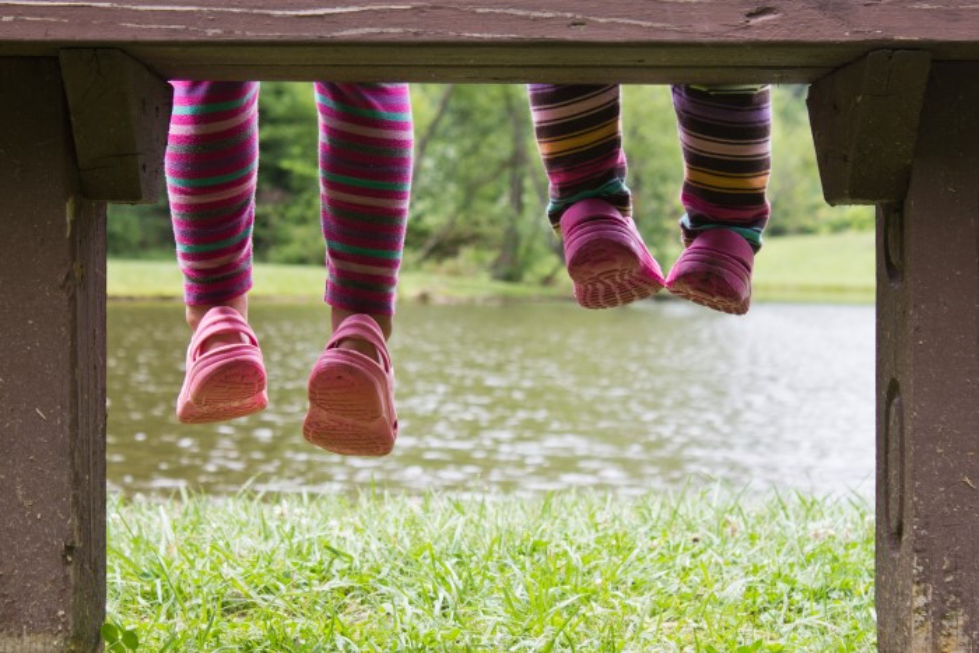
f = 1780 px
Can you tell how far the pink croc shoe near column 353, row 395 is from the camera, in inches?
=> 64.6
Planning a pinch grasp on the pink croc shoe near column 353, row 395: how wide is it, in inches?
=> 3.1
